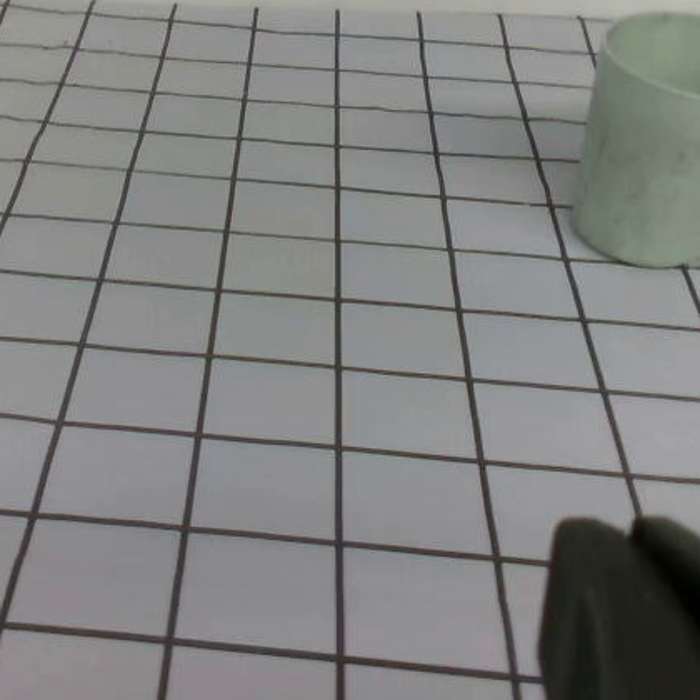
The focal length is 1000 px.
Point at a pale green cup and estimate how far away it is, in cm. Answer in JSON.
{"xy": [665, 135], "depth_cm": 36.4}
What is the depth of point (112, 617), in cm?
27.7
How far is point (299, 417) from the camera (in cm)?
33.5
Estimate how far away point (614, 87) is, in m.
0.37
